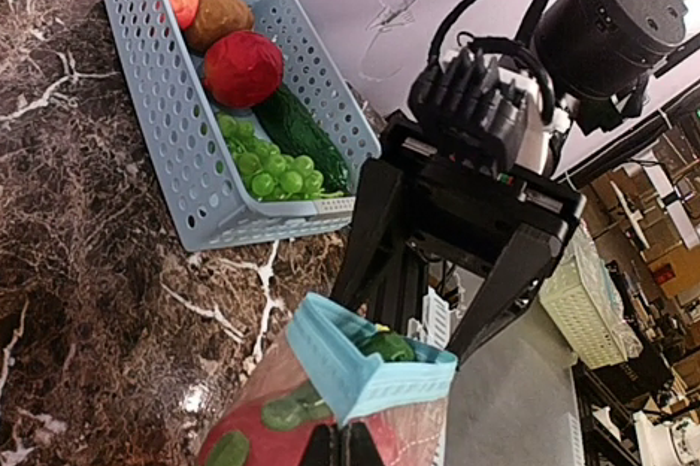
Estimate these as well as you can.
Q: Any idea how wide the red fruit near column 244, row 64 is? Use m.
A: 0.070m
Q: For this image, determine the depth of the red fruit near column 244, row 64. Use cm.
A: 43.3cm
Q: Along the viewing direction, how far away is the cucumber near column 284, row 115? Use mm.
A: 495mm
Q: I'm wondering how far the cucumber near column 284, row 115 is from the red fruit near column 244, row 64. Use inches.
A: 3.1in
